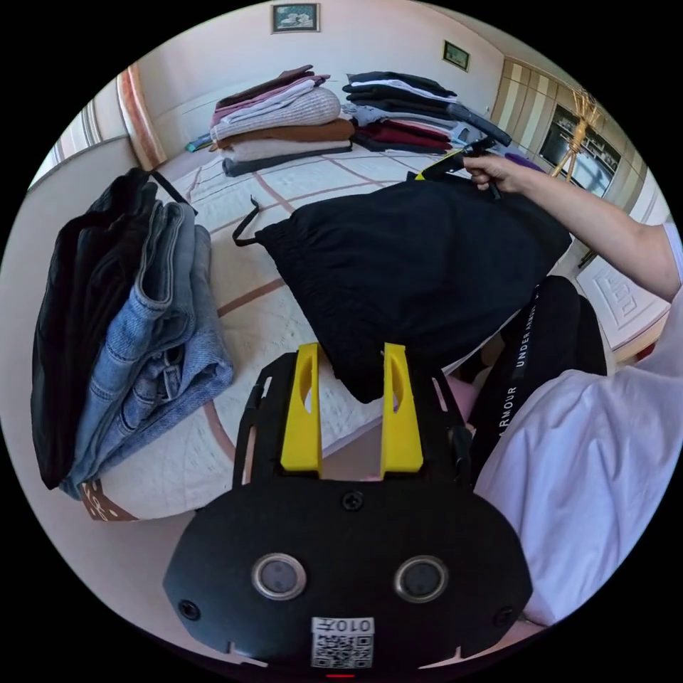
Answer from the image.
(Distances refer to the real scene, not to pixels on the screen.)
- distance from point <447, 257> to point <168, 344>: 36.0 centimeters.
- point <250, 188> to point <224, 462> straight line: 59.5 centimeters.
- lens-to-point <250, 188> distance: 38.9 centimeters.
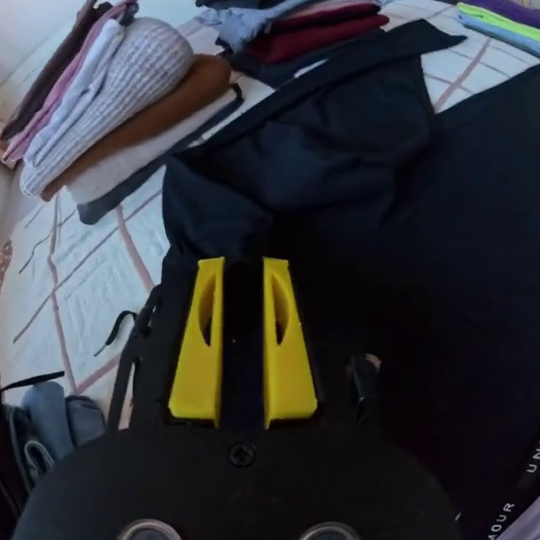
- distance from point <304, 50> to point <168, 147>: 38.2 centimeters.
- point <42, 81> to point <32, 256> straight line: 52.0 centimeters.
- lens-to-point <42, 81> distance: 21.0 centimeters.
